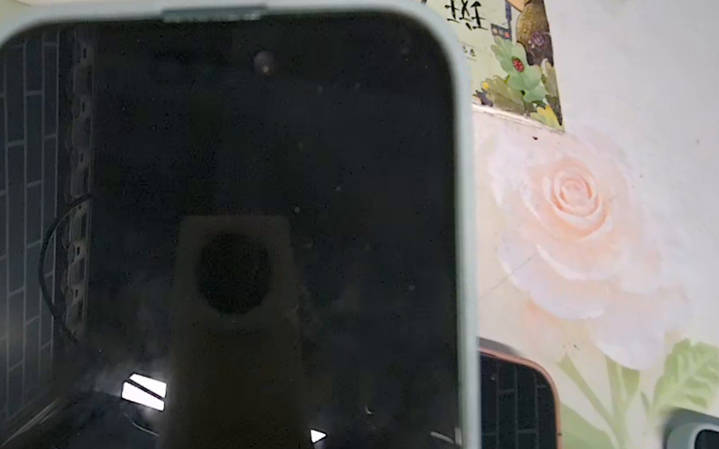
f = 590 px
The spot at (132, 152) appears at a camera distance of three inches.
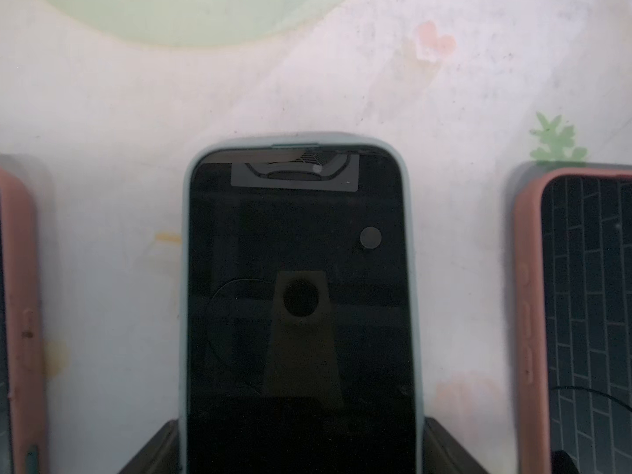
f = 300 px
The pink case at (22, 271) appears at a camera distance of three inches.
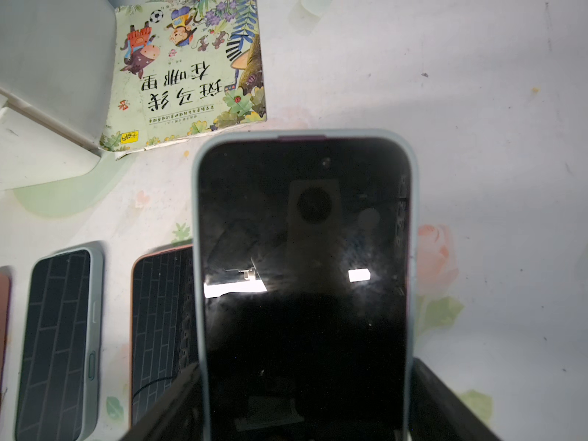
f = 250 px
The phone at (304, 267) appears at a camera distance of three inches.
